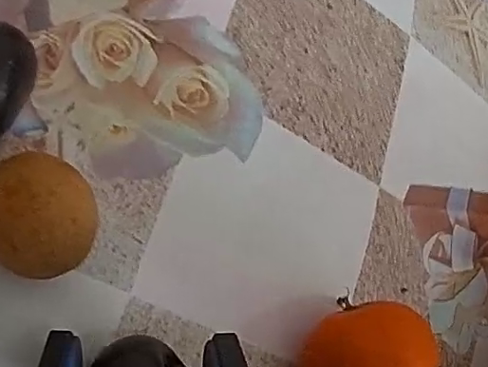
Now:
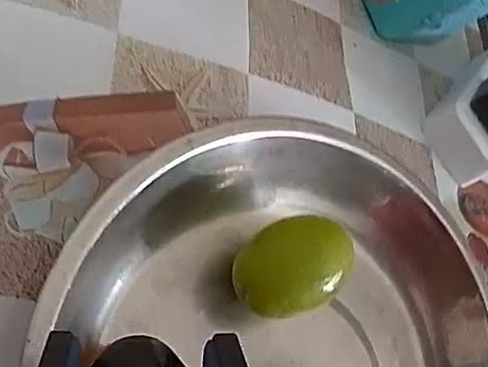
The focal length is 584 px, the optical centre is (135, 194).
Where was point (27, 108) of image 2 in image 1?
[450, 195]
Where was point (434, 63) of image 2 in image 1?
out of view
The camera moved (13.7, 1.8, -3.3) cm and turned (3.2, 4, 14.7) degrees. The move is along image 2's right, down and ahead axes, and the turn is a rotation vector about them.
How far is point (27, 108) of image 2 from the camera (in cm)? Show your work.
Match in image 1: (450, 195)
Lens distortion: too large to triangulate
Depth ≈ 22.3 cm
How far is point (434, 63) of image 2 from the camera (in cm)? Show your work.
Match in image 1: out of view, so can't triangulate
Depth ≈ 34.1 cm
